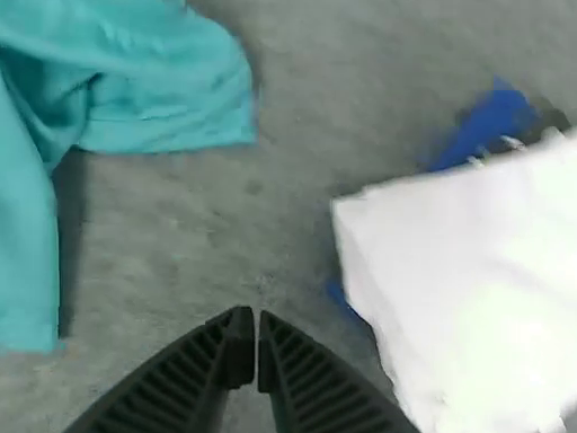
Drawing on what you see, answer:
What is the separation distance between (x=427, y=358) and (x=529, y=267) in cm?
7.3

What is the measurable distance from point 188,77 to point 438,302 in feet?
0.56

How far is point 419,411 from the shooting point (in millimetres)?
250

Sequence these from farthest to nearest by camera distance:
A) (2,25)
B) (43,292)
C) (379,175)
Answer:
(379,175)
(43,292)
(2,25)

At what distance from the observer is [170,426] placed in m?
0.09

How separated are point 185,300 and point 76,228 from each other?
0.232 feet

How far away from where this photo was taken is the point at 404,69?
321mm

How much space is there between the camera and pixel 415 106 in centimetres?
32.0

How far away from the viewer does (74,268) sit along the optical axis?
0.27 metres

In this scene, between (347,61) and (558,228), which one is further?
(347,61)

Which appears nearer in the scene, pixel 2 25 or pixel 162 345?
pixel 2 25

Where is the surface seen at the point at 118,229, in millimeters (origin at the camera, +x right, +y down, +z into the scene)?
(-93, 7, 280)

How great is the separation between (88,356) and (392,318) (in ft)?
0.53

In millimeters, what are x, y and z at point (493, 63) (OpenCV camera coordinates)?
(132, -98, 333)

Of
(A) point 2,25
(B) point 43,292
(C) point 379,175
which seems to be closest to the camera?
(A) point 2,25

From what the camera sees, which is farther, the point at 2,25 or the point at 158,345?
the point at 158,345

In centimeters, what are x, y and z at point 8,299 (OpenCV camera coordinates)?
(-14.2, 4.2, 25.7)

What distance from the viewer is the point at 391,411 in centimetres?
9.2

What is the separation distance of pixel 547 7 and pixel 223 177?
0.805 ft

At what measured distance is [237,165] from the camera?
0.968 ft

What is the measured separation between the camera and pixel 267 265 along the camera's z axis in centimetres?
29.4

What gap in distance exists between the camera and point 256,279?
0.29m

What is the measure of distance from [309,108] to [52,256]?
164mm
